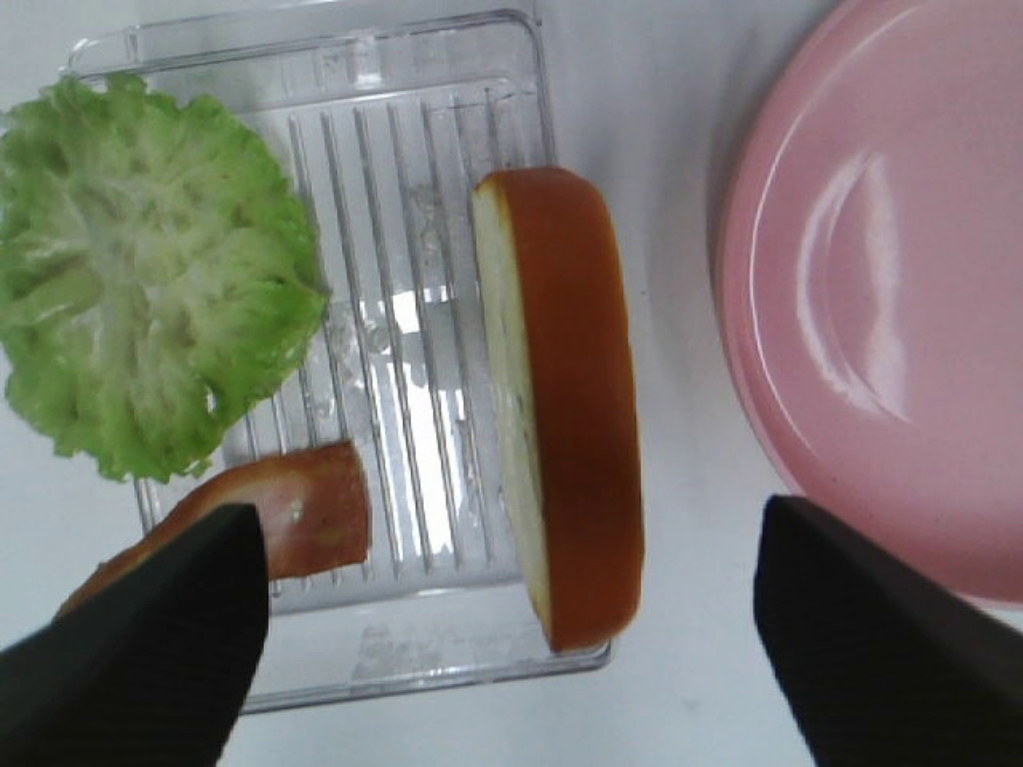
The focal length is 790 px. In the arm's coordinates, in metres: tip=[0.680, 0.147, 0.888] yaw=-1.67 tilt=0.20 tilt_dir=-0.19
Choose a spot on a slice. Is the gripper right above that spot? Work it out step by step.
Slice: pixel (555, 315)
Going straight down, the gripper lands at: (492, 367)
Gap right in the picture ~ 0.008 m
Gap up in the picture ~ 0.035 m
Picture right, in the arm's axes = (cos(yaw), sin(yaw)) = (cos(-1.67), sin(-1.67)) = (-0.099, -0.995)
Picture up, in the arm's axes = (-sin(yaw), cos(yaw)) = (0.995, -0.099)
Move = gap right * picture right + gap up * picture up = 0.008 * (-0.099, -0.995) + 0.035 * (0.995, -0.099) = (0.034, -0.011) m
New position = tip + move = (0.680, 0.147) + (0.034, -0.011) = (0.714, 0.136) m
Distance to move = sqrt(0.034**2 + (-0.011)**2) = 0.036 m
Lined up (within 0.02 m)? 0.036 >= 0.02, so no
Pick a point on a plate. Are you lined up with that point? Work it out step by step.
Plate: pixel (871, 251)
Going straight down, the gripper lands at: (492, 367)
Gap right in the picture ~ 0.126 m
Gap up in the picture ~ 0.043 m
Picture right, in the arm's axes = (cos(yaw), sin(yaw)) = (cos(-1.67), sin(-1.67)) = (-0.099, -0.995)
Picture up, in the arm's axes = (-sin(yaw), cos(yaw)) = (0.995, -0.099)
Move = gap right * picture right + gap up * picture up = 0.126 * (-0.099, -0.995) + 0.043 * (0.995, -0.099) = (0.030, -0.130) m
New position = tip + move = (0.680, 0.147) + (0.030, -0.130) = (0.710, 0.017) m
Distance to move = sqrt(0.030**2 + (-0.130)**2) = 0.133 m
Lined up (within 0.02 m)? 0.133 >= 0.02, so no
